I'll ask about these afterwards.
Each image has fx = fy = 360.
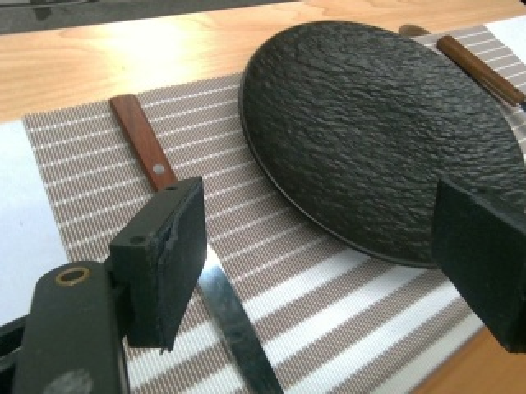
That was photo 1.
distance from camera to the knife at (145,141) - 21.0cm
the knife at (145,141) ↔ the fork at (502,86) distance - 30.6cm
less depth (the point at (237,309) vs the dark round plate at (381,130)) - The point at (237,309)
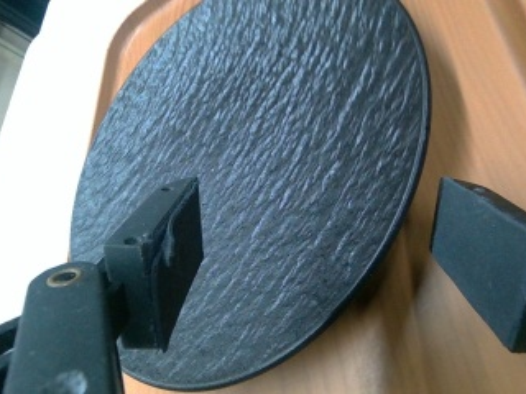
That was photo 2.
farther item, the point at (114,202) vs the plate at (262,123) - The point at (114,202)
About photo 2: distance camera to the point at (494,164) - 11.5cm
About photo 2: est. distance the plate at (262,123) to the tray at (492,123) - 9.6cm
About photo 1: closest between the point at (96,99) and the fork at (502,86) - The point at (96,99)
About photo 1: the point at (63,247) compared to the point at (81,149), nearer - The point at (63,247)
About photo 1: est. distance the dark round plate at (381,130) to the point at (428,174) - 4.5cm
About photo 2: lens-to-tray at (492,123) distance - 12.0cm
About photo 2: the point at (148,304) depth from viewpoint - 7.2cm
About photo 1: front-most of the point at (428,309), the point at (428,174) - The point at (428,309)
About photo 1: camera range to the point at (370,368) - 17.8cm
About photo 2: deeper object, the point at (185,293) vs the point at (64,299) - The point at (185,293)
